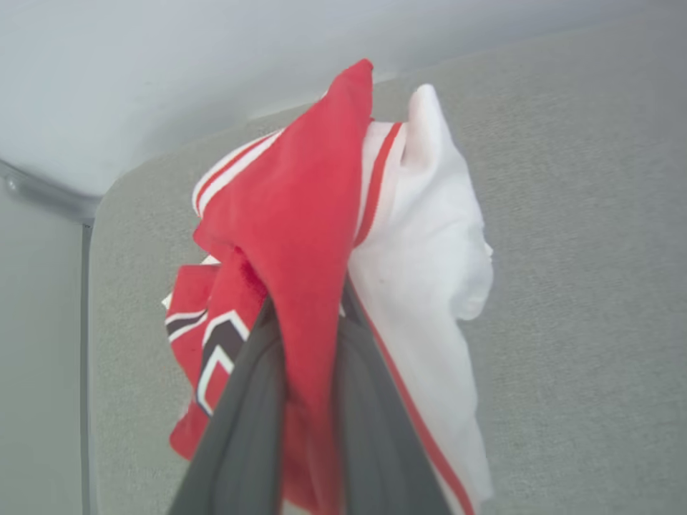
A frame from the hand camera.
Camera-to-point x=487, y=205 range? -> 31.2 cm
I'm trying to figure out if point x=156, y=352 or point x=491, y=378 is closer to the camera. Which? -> Point x=491, y=378
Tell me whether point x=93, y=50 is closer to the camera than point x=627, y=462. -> No
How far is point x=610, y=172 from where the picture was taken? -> 30.9 cm
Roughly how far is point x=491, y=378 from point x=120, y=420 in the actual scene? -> 32.0 cm
